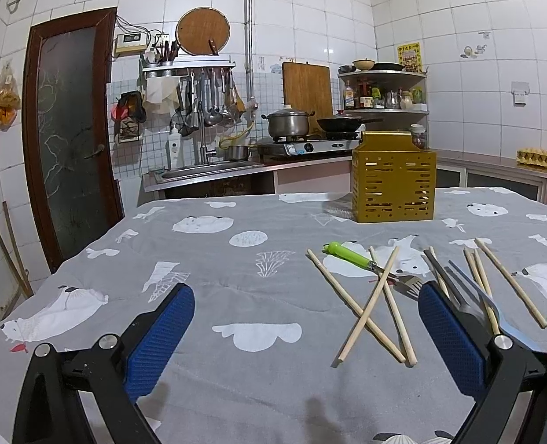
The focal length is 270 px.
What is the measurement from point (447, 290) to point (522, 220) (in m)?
0.35

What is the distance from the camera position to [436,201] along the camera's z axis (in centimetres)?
53.9

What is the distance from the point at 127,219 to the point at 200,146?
1124 millimetres

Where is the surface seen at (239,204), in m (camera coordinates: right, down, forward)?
(-0.080, -0.040, 0.627)

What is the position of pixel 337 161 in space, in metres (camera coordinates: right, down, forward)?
(0.351, -0.339, 1.456)

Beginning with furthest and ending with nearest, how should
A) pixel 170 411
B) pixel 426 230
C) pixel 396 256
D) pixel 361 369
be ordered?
pixel 426 230
pixel 396 256
pixel 361 369
pixel 170 411

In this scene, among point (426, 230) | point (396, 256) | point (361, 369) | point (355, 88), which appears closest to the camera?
point (361, 369)

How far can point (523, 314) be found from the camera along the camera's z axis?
0.563ft

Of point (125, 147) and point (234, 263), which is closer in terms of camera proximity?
point (234, 263)

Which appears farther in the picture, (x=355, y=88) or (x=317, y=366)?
(x=355, y=88)

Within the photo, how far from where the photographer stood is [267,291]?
29.0 cm

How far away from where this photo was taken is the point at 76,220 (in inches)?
55.22

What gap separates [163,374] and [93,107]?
1687mm

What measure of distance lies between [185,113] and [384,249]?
1.51 m

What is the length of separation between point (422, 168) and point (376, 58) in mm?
2352

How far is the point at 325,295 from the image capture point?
10.80 inches

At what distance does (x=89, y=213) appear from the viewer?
4.712ft

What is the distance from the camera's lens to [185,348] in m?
0.21

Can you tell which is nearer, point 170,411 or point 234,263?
point 170,411

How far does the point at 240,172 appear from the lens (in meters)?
1.20

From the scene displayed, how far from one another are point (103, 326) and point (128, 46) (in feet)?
5.47

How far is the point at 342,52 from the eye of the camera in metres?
1.94

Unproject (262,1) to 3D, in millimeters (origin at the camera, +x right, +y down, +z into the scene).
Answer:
(-135, -1603, 1515)
